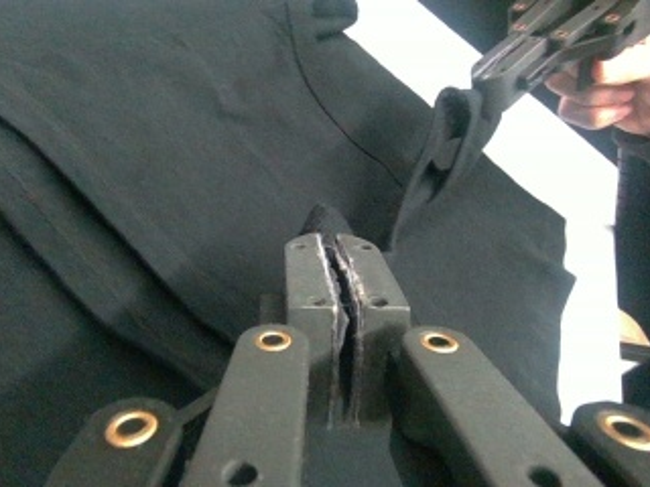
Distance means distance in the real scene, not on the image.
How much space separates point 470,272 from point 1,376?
220 mm

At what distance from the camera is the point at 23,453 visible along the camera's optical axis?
10.6cm

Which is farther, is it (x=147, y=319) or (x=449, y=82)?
(x=449, y=82)

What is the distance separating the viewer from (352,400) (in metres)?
0.086

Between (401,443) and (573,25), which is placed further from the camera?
(573,25)

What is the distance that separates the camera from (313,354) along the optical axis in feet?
0.274

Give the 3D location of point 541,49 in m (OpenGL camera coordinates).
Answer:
(0.110, 0.099, -0.233)

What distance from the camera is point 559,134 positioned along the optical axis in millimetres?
489

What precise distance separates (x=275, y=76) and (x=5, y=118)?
0.156 m

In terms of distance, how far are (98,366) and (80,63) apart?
0.475 ft

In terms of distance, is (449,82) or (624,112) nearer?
(624,112)

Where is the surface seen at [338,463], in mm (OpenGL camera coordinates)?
(4, -74, -149)

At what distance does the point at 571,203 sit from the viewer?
39.9 cm

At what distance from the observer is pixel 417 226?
25.3cm

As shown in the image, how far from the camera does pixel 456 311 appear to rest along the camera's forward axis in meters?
0.230

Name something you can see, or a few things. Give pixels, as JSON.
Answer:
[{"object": "black fabric", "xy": [319, 218]}]

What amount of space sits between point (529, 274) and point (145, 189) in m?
0.224

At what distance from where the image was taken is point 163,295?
151 mm
